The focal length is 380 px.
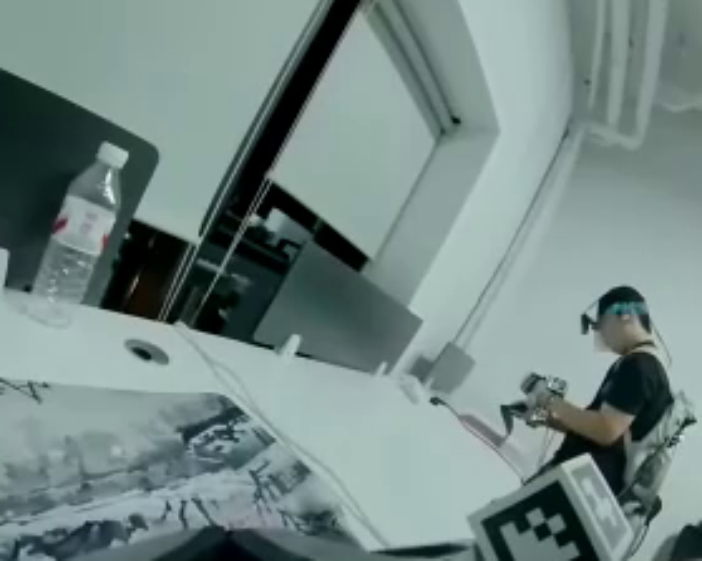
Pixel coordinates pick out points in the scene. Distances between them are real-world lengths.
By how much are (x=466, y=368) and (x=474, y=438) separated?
3.989 feet

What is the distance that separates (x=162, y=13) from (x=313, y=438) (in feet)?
2.431

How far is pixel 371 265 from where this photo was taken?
158.0cm

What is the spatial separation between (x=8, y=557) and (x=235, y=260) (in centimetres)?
90.6

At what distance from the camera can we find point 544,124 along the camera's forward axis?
2.078 meters

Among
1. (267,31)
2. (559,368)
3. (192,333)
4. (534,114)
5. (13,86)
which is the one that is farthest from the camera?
(559,368)

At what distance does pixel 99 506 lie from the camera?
0.182m

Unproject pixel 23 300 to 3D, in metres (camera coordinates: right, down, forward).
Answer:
(-0.404, 0.011, 0.362)

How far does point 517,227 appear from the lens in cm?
248.1

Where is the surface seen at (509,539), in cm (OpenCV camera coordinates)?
(9.8, 13.8, 18.8)

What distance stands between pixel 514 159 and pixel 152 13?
1.681 meters

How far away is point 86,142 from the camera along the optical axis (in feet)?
1.243

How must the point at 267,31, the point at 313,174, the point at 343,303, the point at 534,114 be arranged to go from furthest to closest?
the point at 534,114 > the point at 313,174 > the point at 343,303 > the point at 267,31

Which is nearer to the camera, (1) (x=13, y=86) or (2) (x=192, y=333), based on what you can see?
(1) (x=13, y=86)

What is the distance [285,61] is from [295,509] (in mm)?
856

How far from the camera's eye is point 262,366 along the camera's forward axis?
2.288ft

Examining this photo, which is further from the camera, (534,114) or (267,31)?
(534,114)

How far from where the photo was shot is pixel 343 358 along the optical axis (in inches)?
43.54

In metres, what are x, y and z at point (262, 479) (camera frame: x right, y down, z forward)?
(-0.080, 0.200, 0.342)

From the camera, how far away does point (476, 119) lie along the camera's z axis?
1507mm

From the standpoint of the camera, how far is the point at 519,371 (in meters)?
2.488

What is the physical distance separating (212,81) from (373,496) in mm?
765

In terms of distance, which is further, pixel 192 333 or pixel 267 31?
pixel 267 31
